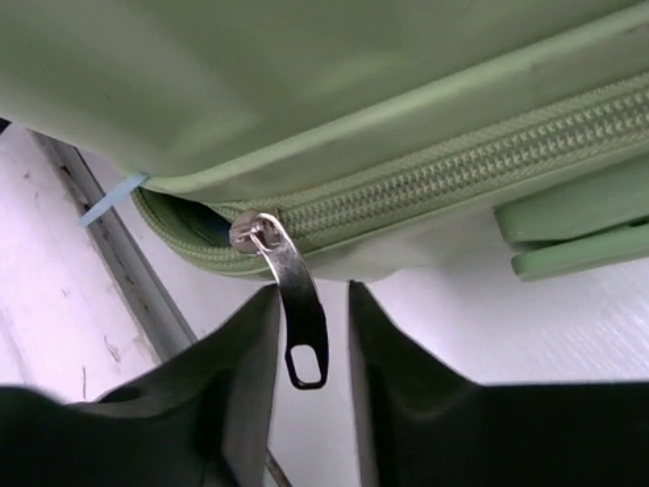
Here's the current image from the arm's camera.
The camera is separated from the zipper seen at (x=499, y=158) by 10.2cm.
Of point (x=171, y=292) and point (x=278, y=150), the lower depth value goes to point (x=278, y=150).
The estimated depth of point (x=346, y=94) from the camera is 9.2cm.
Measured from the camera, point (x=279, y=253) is 11.8cm away.
